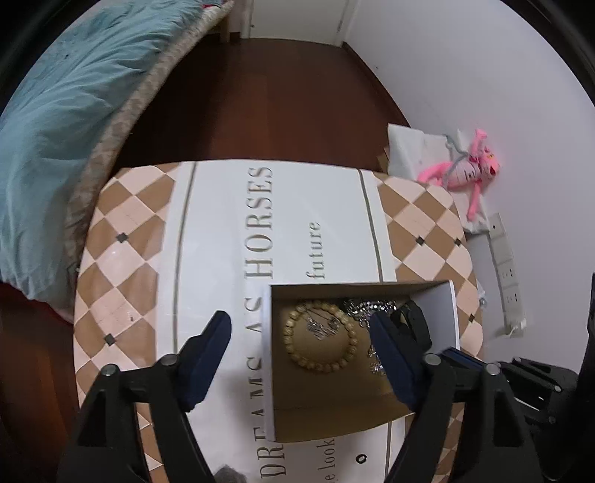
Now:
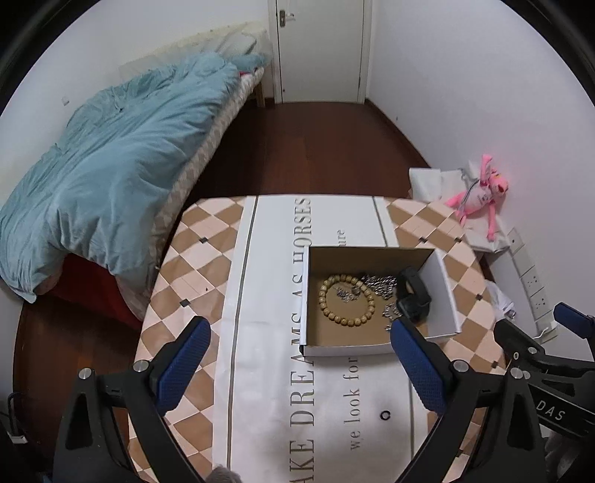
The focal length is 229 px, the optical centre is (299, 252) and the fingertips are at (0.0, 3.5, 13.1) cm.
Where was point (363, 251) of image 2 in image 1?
[355, 284]
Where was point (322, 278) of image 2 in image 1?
[288, 305]
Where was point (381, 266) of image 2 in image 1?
[370, 291]
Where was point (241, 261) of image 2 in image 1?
[172, 273]
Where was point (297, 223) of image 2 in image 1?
[251, 210]
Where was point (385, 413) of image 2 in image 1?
[361, 456]
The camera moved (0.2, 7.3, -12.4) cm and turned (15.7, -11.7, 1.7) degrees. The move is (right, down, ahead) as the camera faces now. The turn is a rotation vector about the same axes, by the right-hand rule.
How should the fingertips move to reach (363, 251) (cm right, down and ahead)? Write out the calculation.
Same point in image 1: (355, 284)
Lens distortion: small
Without the rotation = (355, 284) rotated by (-15.7, 11.7, -1.7) degrees = (418, 355)
Parallax in y = 355 - 251 = 104 px
Pixels from centre = 355 - 252 = 103 px
Depth = (focal length * move down - pixels from centre * move ahead) / parallax = (229 * 7.3 - 103 * (-12.4)) / 104 = (1671.7 - (-1277.2)) / 104 = 2948.9 / 104 = 28.4 cm
Right of the camera ≈ 8.2 cm
Down from the camera ≈ -0.2 cm
From the fingertips = (right, down, depth) - fingertips = (8.2, -0.2, 28.4) - (0.0, 3.5, 13.1) = (8.2, -3.7, 15.3) cm
If I closed now, would that point be between the fingertips? no
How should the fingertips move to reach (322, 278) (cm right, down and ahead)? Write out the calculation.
Same point in image 1: (288, 305)
Lens distortion: small
Without the rotation = (288, 305) rotated by (-15.7, 11.7, -1.7) degrees = (340, 379)
Parallax in y = 379 - 278 = 101 px
Pixels from centre = 379 - 252 = 127 px
Depth = (focal length * move down - pixels from centre * move ahead) / parallax = (229 * 7.3 - 127 * (-12.4)) / 101 = (1671.7 - (-1574.8)) / 101 = 3246.5 / 101 = 32.1 cm
Right of the camera = (x - centre x) * depth / focal length = (322 - 299) * 32.1 / 229 = 3.2 cm
Down from the camera = (y - centre y) * depth / focal length = (278 - 252) * 32.1 / 229 = 3.6 cm
From the fingertips = (right, down, depth) - fingertips = (3.2, 3.6, 32.1) - (0.0, 3.5, 13.1) = (3.2, 0.1, 19.0) cm
If I closed now, would that point be between the fingertips? no
